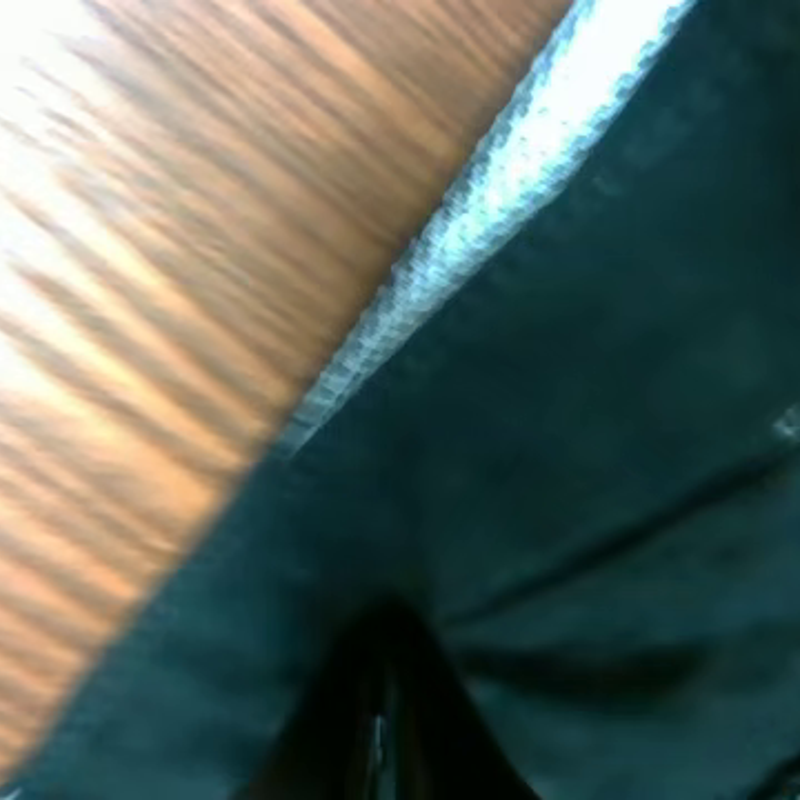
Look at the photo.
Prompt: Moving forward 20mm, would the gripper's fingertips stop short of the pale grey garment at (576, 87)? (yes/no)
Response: No.

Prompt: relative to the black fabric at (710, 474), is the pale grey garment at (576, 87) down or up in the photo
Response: Up.

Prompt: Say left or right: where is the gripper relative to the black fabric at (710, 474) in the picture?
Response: Left.

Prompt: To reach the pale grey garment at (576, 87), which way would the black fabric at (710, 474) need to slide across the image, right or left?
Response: Left.

